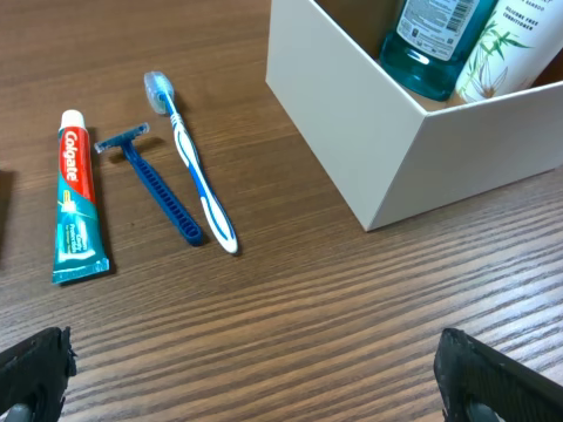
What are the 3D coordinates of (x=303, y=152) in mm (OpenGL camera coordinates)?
(17, 46, -307)

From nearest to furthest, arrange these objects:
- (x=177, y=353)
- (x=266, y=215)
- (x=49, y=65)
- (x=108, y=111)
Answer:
(x=177, y=353)
(x=266, y=215)
(x=108, y=111)
(x=49, y=65)

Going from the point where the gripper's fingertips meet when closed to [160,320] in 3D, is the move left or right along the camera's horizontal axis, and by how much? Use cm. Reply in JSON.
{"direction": "left", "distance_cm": 6.3}

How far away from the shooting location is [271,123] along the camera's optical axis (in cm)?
32.4

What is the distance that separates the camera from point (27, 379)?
0.074m

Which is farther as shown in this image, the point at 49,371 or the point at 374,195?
the point at 374,195

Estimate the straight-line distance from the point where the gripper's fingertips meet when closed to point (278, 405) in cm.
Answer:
12.2

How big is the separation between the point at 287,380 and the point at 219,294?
0.205 feet

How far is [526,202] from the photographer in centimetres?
29.8

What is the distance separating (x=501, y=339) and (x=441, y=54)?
0.228 meters

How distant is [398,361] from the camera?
0.712 feet

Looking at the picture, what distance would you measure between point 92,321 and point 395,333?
17.6 centimetres

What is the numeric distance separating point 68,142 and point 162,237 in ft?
0.336

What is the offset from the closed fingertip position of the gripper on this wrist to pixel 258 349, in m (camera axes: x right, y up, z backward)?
(-0.006, -0.044, -0.118)

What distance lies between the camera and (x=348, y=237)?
263 mm

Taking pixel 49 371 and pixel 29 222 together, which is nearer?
pixel 49 371

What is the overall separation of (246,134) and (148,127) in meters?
0.079

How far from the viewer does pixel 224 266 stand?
0.789 feet

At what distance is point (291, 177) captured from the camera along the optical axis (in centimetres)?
29.1

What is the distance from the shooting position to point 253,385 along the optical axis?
0.661ft

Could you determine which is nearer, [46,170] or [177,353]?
[177,353]

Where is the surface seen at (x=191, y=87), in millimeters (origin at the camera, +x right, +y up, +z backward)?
(-83, 114, -346)

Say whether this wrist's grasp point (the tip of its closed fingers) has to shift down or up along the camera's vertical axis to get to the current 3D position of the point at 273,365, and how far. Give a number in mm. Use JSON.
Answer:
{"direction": "down", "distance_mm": 51}

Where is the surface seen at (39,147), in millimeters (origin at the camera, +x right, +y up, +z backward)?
(-192, 51, -288)

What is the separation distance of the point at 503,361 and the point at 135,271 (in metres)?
0.207

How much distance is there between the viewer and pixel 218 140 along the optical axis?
0.308 m

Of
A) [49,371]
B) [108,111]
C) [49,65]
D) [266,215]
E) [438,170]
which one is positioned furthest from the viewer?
[49,65]
